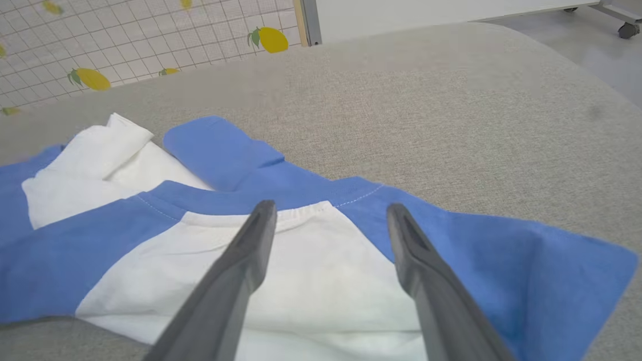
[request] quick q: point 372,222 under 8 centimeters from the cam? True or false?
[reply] False
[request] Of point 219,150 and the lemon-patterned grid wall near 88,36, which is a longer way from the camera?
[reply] The lemon-patterned grid wall near 88,36
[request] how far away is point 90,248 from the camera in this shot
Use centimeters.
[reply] 18.5 centimeters
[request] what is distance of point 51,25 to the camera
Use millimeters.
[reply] 758 millimeters
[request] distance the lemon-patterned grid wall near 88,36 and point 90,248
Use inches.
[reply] 36.2 inches
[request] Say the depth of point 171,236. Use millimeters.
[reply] 192 millimeters
